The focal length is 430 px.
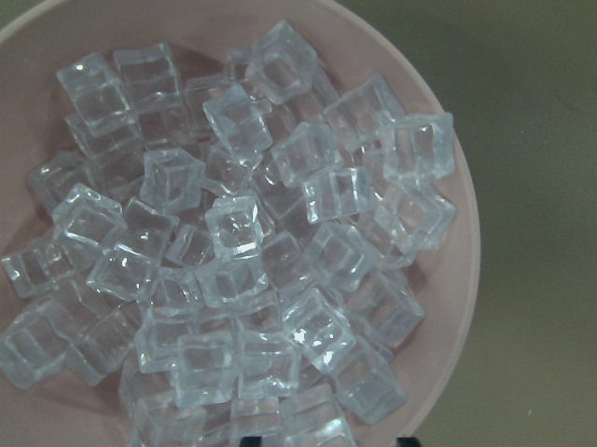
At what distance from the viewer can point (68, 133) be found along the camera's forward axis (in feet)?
0.607

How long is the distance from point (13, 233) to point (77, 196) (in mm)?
30

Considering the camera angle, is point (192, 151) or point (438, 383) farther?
point (192, 151)

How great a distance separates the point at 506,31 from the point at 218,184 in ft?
0.736

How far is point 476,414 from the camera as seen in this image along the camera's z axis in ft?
0.861

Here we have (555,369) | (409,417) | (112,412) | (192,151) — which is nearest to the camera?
(409,417)

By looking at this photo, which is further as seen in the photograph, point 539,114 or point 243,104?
point 539,114

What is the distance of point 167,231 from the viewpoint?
0.199 meters

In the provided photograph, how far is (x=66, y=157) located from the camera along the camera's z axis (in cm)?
18.6

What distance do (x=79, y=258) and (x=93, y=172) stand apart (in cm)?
3.7

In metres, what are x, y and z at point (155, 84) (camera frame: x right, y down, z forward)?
(-0.062, -0.062, 0.188)

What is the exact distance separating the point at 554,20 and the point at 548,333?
212 millimetres

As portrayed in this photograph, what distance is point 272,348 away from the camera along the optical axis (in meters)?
0.181

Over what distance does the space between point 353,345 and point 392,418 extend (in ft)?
0.097

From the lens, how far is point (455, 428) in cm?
26.0

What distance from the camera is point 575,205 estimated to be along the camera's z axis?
286 mm

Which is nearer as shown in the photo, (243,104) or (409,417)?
(409,417)

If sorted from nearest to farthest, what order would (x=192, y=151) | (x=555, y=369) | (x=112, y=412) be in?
(x=112, y=412) → (x=192, y=151) → (x=555, y=369)

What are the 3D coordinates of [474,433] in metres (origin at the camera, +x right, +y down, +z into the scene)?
(0.106, 0.126, 0.261)

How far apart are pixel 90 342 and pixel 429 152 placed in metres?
0.158

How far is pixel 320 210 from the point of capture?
0.194 metres

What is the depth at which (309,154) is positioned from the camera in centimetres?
19.2

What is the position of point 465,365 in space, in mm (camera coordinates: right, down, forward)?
(102, 85, 264)
